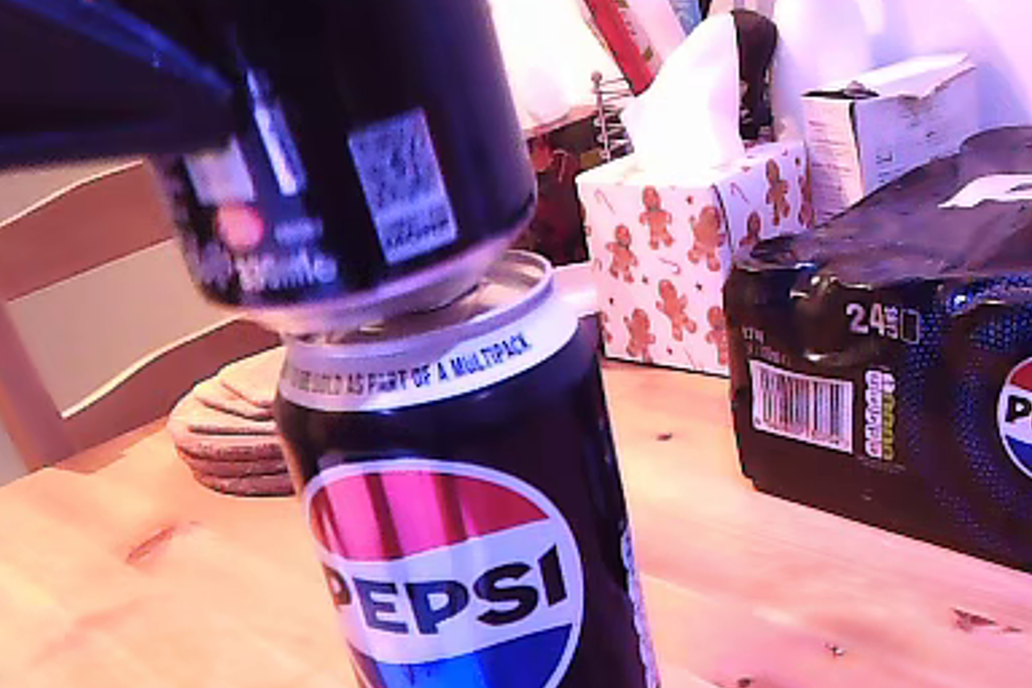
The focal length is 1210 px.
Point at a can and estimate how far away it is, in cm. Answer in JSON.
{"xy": [447, 434], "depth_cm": 21.5}
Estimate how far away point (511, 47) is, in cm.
102.7
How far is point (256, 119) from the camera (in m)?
0.192
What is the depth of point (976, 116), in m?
0.742
